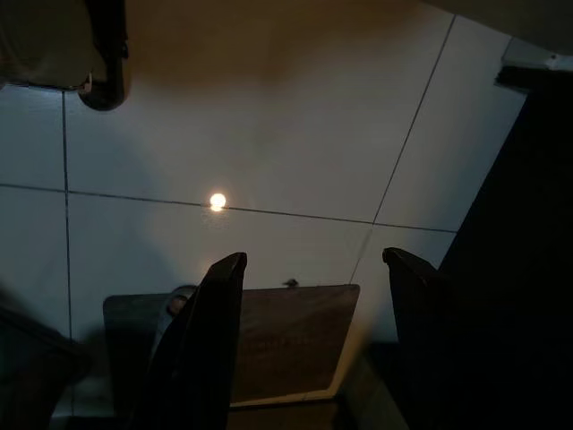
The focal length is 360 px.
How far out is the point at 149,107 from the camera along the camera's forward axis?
21.86 inches

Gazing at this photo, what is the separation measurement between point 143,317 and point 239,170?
1.221 ft

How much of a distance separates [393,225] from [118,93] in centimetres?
58.6

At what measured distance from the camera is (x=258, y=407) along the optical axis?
0.968m

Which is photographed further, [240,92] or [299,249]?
[299,249]

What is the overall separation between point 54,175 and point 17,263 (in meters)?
0.186

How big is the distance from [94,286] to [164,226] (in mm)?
183

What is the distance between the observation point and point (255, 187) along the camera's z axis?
666mm

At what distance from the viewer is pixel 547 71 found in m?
0.609

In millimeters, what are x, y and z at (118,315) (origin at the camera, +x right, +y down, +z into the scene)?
(-335, 216, 723)

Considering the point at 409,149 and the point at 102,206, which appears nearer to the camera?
the point at 102,206

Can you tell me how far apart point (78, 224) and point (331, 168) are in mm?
461

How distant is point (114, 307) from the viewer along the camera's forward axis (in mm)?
711

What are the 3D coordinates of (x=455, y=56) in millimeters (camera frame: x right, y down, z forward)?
(305, -271, 641)

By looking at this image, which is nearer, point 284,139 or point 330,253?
point 284,139

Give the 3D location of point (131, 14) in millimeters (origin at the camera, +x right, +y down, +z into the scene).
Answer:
(-211, -266, 495)

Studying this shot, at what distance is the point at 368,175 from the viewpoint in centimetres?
71.5

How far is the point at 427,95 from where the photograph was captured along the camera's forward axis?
2.180 ft

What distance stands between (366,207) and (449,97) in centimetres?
26.2

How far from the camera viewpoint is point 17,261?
62.2 centimetres

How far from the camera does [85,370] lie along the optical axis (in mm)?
746
